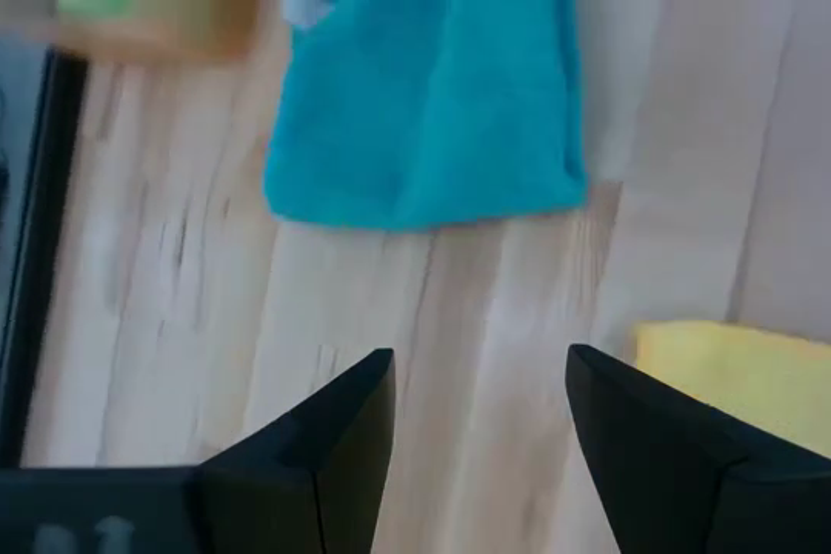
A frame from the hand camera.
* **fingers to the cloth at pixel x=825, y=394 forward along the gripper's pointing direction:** 42 mm
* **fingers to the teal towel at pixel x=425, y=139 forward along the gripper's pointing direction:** 130 mm
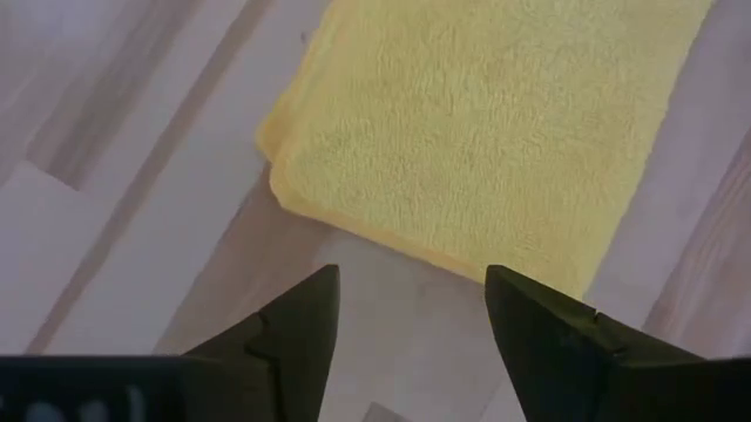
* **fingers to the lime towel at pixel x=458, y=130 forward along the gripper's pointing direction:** 69 mm
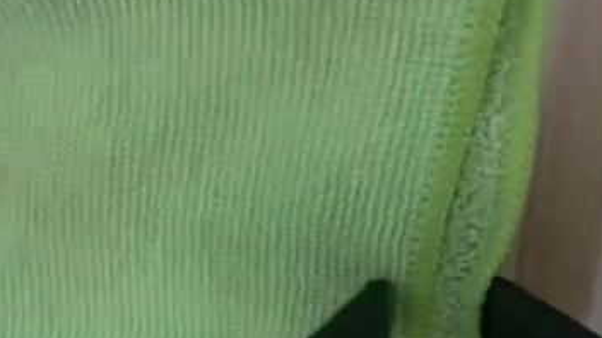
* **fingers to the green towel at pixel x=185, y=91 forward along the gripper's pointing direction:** 7 mm
